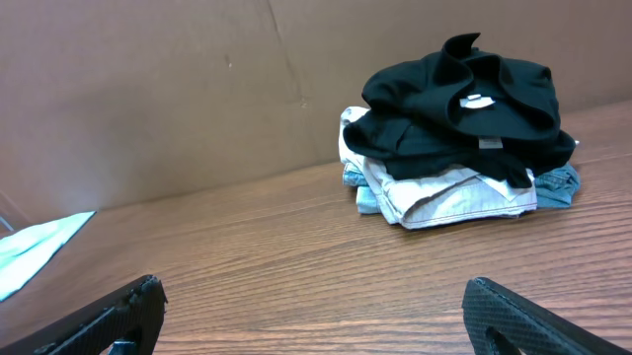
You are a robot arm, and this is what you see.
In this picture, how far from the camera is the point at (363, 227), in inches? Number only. 16.8
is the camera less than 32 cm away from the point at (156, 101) nope
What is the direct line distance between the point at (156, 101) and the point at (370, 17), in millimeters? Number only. 421
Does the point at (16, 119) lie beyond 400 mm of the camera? yep
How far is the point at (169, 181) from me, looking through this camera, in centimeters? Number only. 71.5
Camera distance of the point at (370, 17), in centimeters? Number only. 50.7
